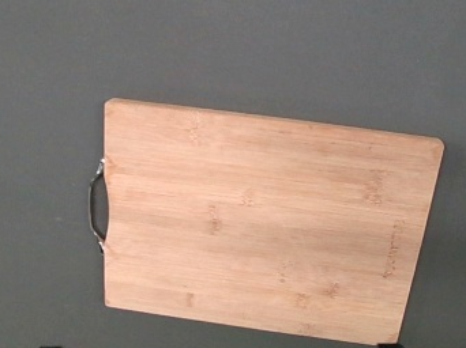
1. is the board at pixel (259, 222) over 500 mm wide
no
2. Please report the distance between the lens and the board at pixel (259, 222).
about 21.5 in
